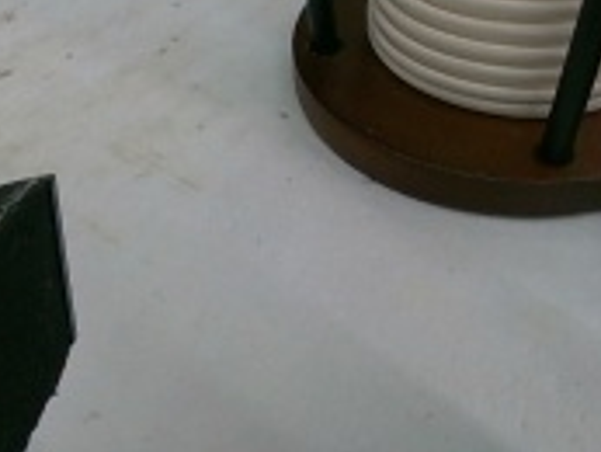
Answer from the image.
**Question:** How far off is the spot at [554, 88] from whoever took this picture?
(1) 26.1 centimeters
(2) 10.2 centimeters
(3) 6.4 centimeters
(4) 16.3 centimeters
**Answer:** (4)

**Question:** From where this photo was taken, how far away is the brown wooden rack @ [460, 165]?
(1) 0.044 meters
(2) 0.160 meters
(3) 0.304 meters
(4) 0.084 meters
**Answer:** (2)

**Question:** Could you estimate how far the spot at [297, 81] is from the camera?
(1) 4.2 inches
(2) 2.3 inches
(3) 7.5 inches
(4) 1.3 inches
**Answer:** (3)

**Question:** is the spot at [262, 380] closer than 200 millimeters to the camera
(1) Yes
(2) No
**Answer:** (1)

